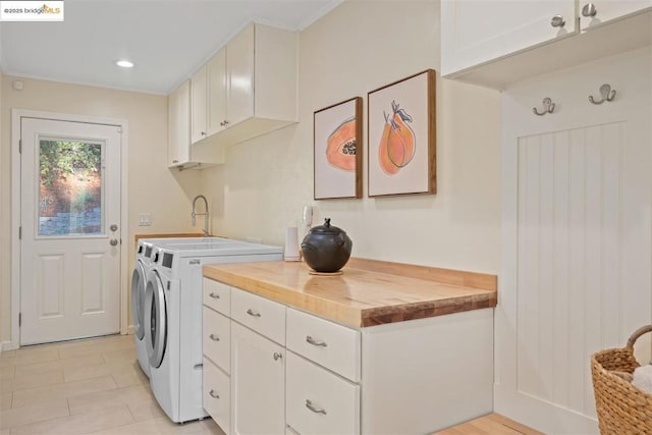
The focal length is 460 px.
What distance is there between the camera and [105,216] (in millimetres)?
4422

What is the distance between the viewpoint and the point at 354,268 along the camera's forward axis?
2.40 m

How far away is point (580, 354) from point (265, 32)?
7.87 feet

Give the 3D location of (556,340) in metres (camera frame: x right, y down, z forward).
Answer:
(0.74, 0.40, 1.50)

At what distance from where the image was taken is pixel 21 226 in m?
4.04

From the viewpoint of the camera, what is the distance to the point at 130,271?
4.53 metres

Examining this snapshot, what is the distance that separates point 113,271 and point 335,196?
9.48ft

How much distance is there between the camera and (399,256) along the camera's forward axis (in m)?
2.15

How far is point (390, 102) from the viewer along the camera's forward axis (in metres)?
2.17

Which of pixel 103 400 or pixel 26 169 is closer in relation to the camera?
pixel 103 400

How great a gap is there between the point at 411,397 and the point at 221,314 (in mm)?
1172

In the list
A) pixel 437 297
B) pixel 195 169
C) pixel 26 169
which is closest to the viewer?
pixel 437 297

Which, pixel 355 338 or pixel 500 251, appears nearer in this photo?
pixel 355 338

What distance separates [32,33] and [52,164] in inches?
57.0

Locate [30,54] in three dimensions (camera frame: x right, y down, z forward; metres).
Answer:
(-2.23, -1.23, 3.49)

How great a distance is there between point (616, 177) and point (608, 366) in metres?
0.53

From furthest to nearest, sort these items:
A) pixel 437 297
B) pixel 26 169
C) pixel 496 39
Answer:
pixel 26 169, pixel 437 297, pixel 496 39

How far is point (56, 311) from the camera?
4195mm

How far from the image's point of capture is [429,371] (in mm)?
1479

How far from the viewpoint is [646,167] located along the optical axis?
1.26m

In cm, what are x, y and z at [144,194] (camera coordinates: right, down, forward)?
(-180, -23, 460)

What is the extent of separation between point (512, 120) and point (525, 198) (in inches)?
10.8

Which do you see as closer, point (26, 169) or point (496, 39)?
point (496, 39)
